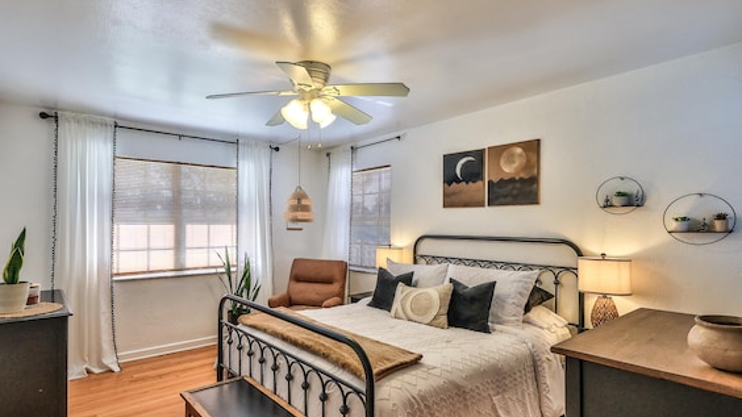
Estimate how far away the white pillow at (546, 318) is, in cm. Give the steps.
Opposite edges: (527, 312), (567, 326)
Actual size: about 31.2 cm
Size in pixels = sqrt((567 - 527)^2 + (326 - 312)^2) = 42 px
Focal length: about 390 px
Distance = focal length * actual size / size in pixels = 390 * 31.2 / 42 = 289.7 cm
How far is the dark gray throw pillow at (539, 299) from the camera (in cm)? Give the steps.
Opposite edges: (523, 311), (554, 294)
Actual size: about 27.0 cm
Size in pixels = sqrt((554 - 523)^2 + (311 - 294)^2) = 35 px
Distance = focal length * actual size / size in pixels = 390 * 27.0 / 35 = 300.9 cm
